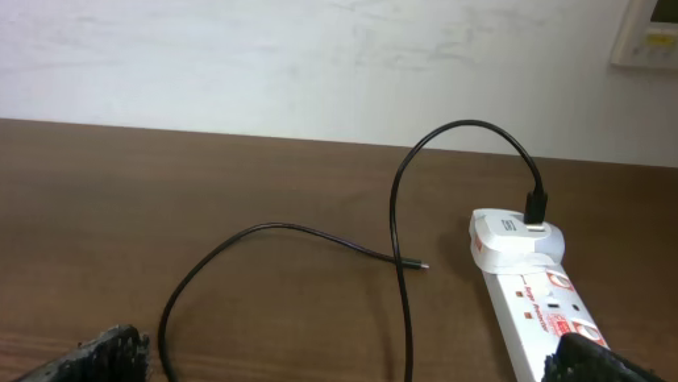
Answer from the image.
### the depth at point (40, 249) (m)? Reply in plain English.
Looking through the camera, point (40, 249) is about 0.387 m away.

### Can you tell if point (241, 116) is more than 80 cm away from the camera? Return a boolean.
false

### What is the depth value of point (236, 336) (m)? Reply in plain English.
Seen from the camera, point (236, 336) lies at a depth of 0.310 m.

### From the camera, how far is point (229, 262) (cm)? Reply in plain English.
Point (229, 262) has a depth from the camera of 38.2 cm.

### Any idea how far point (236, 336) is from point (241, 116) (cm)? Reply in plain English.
A straight line from point (236, 336) to point (241, 116) would be 37.4 cm long.

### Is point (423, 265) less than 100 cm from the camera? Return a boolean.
true

